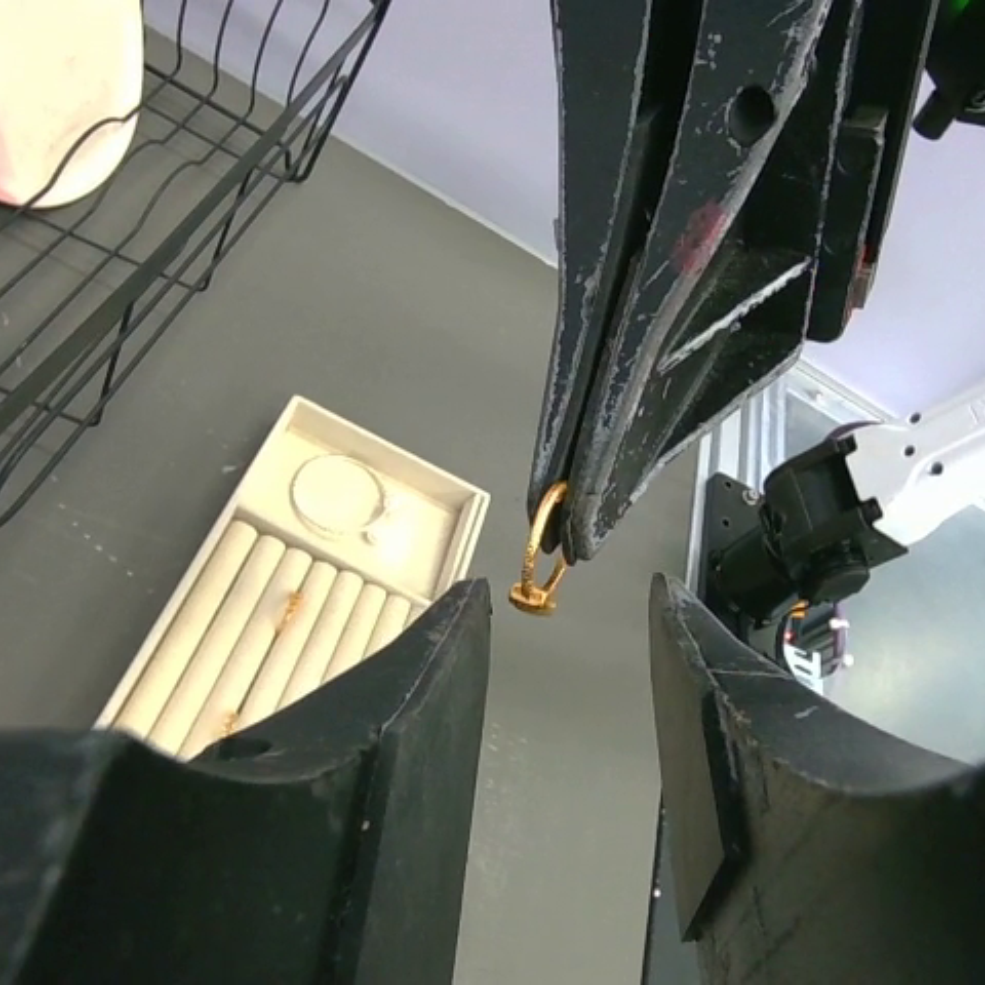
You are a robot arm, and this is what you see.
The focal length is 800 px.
### How far is the beige tray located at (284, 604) in front of your fingers, counting only the gripper's forward direction? Measure in mm. No need to be exact. Just the number.
143

### Am I to the right of the beige tray, meaning I should slide left? (Y/N)
Y

